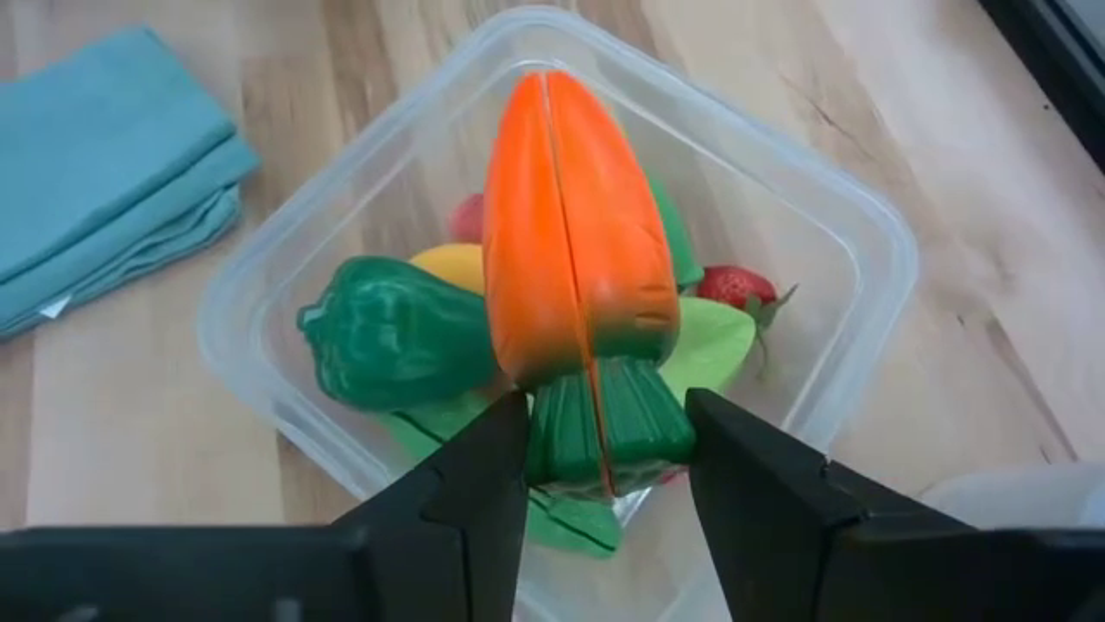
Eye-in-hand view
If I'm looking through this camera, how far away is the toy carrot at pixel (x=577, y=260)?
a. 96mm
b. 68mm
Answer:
a.
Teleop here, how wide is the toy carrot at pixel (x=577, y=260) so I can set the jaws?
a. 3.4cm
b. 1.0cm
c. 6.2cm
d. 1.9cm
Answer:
a.
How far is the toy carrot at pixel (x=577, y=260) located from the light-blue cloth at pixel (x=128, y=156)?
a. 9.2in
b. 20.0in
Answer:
a.
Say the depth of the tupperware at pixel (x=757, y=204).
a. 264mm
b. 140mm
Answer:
a.
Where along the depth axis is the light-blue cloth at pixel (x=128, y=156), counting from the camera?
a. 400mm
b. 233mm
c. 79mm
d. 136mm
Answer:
b.
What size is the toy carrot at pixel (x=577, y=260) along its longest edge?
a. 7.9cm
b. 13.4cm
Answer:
a.
